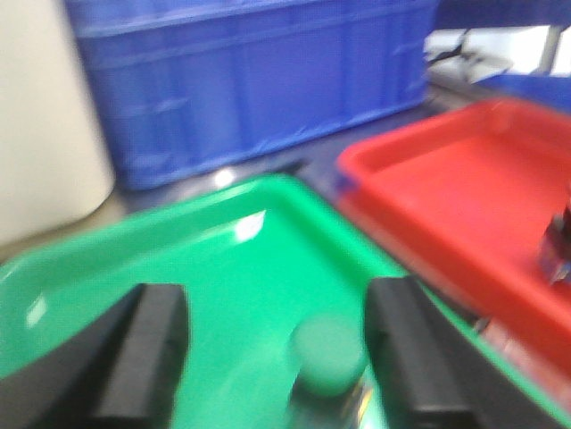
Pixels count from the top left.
### What's the distance between pixel x=135, y=197 and pixel x=395, y=340, in mm? Tell me briefly.
That's roughly 403 millimetres.

### Pixel x=310, y=392: more than 380 millimetres from the lens or not?
Nope

### Where along the depth axis is pixel x=546, y=384, counting from the camera, in mm? Tell me briefly.
Depth: 266 millimetres.

### please estimate depth for pixel x=135, y=197
[mm] Tell me briefly.
Looks like 455 millimetres.

### Give the depth of pixel x=33, y=187 relative to the camera. [mm] Tell me briefly.
382 millimetres, roughly.

